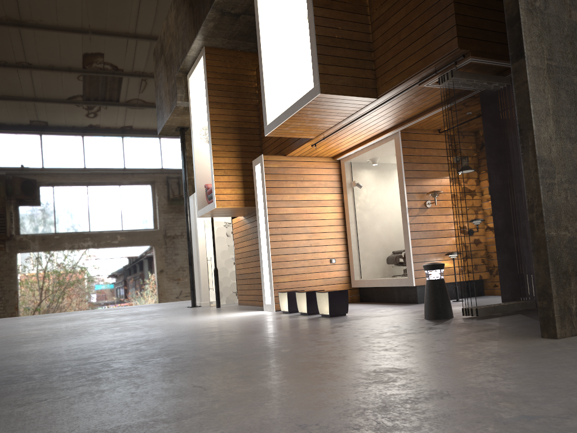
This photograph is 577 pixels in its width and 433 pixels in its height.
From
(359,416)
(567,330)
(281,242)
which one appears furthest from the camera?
(281,242)

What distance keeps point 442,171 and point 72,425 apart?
781 centimetres

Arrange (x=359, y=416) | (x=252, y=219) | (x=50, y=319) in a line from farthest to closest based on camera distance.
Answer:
(x=50, y=319) → (x=252, y=219) → (x=359, y=416)

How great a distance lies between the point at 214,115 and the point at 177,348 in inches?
261

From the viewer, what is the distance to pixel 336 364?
3687mm

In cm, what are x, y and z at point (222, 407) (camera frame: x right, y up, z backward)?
(-35, -90, -270)

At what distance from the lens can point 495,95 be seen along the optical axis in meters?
6.30

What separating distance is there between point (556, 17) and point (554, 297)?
2.44m

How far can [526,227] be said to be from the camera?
248 inches

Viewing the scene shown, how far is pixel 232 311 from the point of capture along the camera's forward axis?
35.2 feet

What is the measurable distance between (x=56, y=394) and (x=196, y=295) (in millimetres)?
11089

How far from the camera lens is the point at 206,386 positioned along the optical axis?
3.28 metres

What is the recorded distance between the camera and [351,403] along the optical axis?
257 cm

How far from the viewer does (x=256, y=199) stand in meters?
10.2

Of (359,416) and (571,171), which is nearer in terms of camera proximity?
(359,416)

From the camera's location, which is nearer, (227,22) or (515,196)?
(515,196)

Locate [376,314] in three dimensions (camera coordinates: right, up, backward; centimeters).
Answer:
(130, -108, -741)

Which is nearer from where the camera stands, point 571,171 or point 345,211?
point 571,171

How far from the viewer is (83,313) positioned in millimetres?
15842

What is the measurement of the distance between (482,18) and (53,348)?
6569mm

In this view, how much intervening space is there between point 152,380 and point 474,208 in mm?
4220

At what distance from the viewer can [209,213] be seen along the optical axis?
11.5 metres

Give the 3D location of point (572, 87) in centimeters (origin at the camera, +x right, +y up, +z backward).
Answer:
(248, 135, -436)
